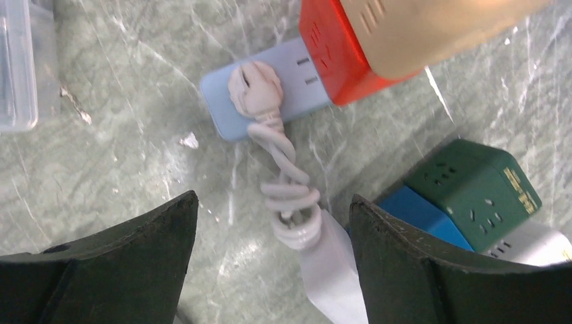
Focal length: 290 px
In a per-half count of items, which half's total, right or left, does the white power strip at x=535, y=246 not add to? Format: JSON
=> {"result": "left"}
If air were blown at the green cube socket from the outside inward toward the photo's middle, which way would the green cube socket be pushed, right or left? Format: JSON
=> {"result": "left"}
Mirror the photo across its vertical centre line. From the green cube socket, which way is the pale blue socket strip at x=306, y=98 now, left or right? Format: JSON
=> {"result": "right"}
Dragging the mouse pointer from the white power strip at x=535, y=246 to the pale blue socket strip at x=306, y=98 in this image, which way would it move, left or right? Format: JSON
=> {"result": "left"}
